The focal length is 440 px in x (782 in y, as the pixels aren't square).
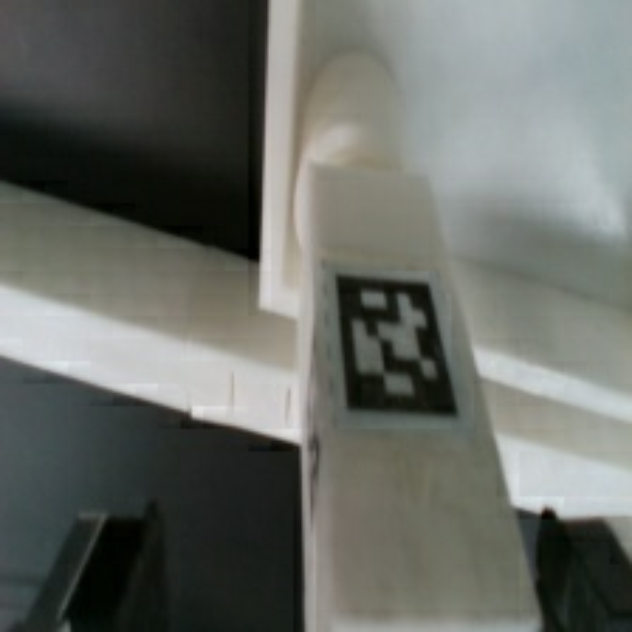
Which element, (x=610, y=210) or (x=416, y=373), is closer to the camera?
(x=416, y=373)

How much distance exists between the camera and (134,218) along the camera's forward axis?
0.553 feet

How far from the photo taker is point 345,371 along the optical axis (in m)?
0.08

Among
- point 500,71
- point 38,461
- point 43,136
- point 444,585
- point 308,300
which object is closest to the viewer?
point 444,585

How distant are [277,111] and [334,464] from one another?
0.205 ft

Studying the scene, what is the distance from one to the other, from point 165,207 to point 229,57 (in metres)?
0.04

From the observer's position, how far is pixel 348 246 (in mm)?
96

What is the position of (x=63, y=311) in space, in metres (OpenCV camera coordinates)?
(-0.085, 0.000, 0.148)

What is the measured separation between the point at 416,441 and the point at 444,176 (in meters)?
0.08

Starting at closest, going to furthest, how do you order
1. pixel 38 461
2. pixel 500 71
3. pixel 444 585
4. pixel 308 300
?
pixel 444 585
pixel 308 300
pixel 500 71
pixel 38 461

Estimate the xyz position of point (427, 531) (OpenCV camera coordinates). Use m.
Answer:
(0.016, 0.019, 0.069)

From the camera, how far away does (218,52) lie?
14.1 cm

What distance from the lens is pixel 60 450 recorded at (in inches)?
9.06

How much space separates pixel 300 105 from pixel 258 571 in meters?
0.18

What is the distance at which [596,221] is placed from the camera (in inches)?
5.85

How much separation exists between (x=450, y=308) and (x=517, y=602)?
0.04 metres

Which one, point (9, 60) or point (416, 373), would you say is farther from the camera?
point (9, 60)

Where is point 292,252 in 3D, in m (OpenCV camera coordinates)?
(-0.009, -0.010, 0.133)

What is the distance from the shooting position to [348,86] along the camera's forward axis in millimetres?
124

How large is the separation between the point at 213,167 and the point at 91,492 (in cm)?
14.7

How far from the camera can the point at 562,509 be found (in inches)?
6.50

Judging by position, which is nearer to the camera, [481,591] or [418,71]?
[481,591]

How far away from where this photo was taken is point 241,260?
16.9 centimetres
